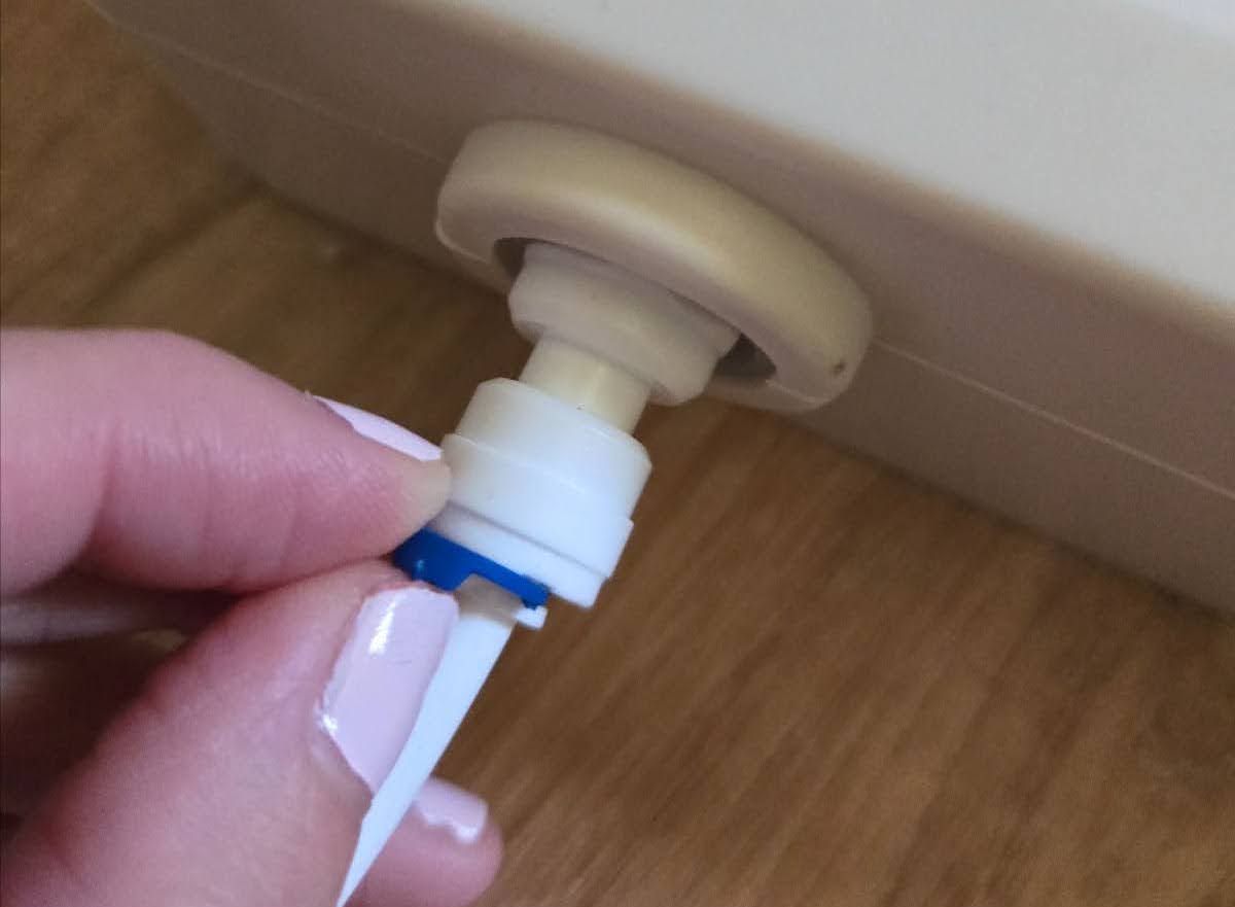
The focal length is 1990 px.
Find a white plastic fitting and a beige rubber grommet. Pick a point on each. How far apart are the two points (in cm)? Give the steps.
White plastic fitting: pixel (573, 419), depth ≈ 15.5 cm
Beige rubber grommet: pixel (660, 247), depth ≈ 15.1 cm
Difference in the image plane ≈ 1.5 cm
Depth difference = 15.5 - 15.1 = 0.4 cm
Distance = √(difference in the image plane² + depth difference²) = √(1.5² + 0.4²) = 1.6 cm
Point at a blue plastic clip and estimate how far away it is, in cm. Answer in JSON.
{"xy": [461, 566], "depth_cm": 15.2}
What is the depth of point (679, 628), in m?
0.193
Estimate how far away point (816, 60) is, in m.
0.139
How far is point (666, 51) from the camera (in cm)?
14.1
